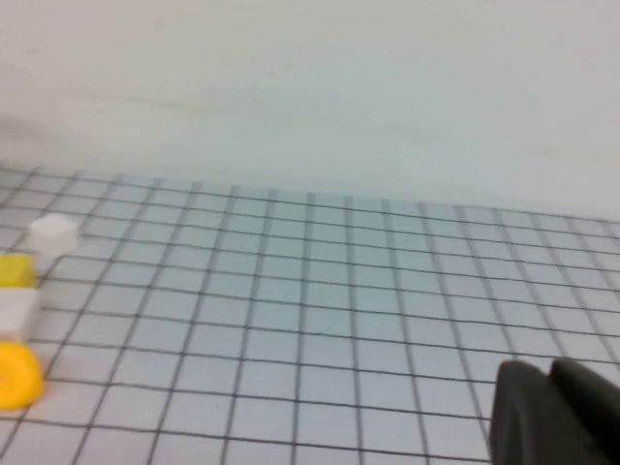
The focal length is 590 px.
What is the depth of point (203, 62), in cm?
69.0
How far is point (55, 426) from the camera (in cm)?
42.9
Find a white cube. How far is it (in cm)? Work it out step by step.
Position in the image: (52, 232)
Opposite edges: (53, 214), (53, 257)
Apparent size = 257 − 214 = 43 px
True size ≈ 4.6 cm
Depth = focal length × true size / apparent size = 590 × 4.6 / 43 = 63.1 cm
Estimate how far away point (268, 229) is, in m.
0.691
